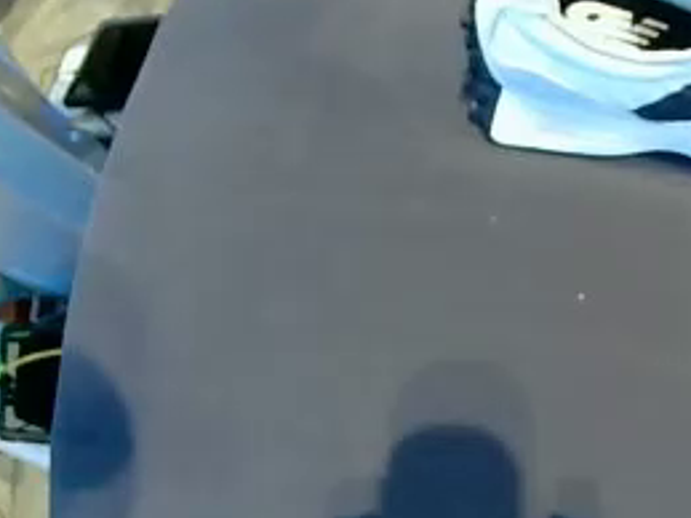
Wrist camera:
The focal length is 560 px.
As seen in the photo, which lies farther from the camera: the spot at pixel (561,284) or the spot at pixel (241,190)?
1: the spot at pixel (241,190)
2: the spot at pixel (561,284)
1
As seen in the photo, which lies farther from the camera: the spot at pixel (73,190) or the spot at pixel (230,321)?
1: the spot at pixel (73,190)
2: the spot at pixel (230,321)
1
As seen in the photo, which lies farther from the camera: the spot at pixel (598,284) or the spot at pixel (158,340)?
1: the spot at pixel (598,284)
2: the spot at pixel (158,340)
2
